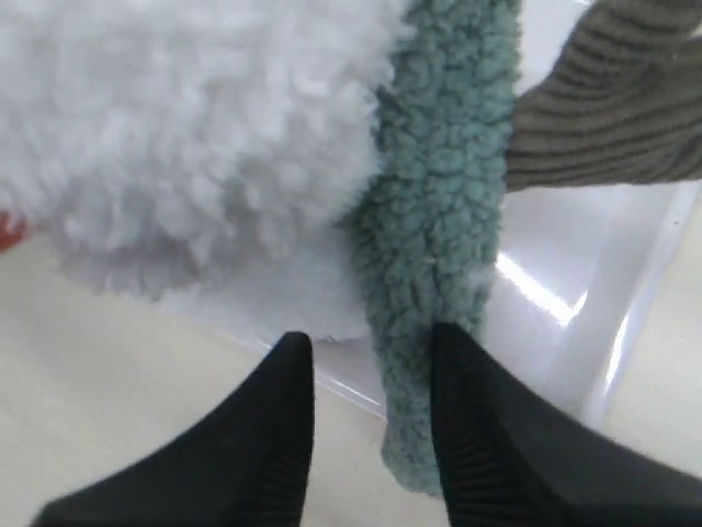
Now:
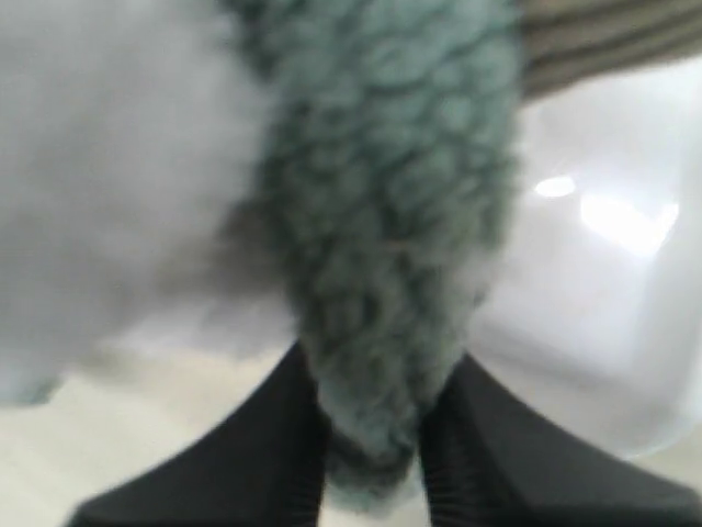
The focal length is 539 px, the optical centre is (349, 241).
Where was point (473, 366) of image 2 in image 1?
on the gripper
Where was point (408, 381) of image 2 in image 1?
moved
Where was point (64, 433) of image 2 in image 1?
[69, 426]
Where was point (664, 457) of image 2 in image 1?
hidden
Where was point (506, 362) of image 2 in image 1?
hidden
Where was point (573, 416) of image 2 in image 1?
hidden
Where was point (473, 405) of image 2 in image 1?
on the gripper
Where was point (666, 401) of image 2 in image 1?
hidden
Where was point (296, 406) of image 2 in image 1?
on the gripper
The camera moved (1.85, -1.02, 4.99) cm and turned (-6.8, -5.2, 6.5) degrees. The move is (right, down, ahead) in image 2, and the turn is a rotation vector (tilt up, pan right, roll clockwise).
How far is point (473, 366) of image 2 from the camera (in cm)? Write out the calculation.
Match in image 1: it moves with the camera, so can't triangulate
Estimated depth ≈ 9.5 cm
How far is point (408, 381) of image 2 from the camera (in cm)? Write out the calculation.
Match in image 1: it moved, so can't triangulate
Estimated depth ≈ 7.9 cm
